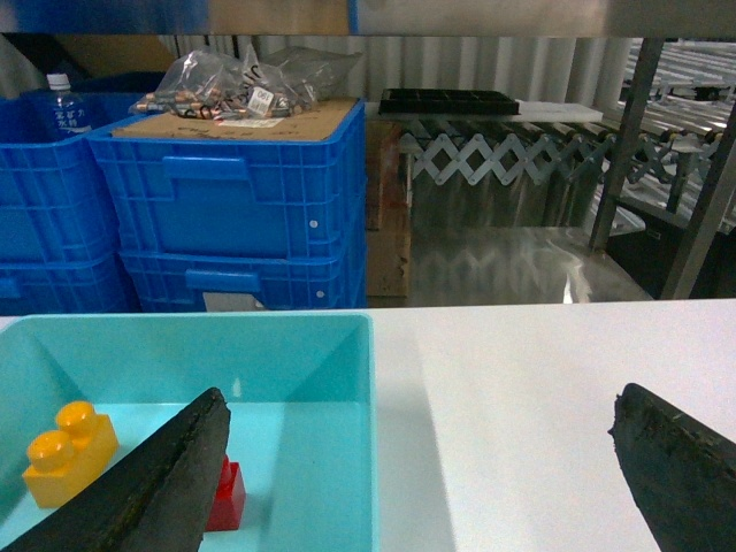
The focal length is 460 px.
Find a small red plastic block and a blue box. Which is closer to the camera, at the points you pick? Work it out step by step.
Small red plastic block: at (228, 505), depth ≈ 32.6 cm
Blue box: at (292, 373), depth ≈ 43.8 cm
Depths: 32.6 < 43.8
Closer to the camera: small red plastic block
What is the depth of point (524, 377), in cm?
50.0
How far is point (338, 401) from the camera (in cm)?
45.4
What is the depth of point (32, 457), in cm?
33.4
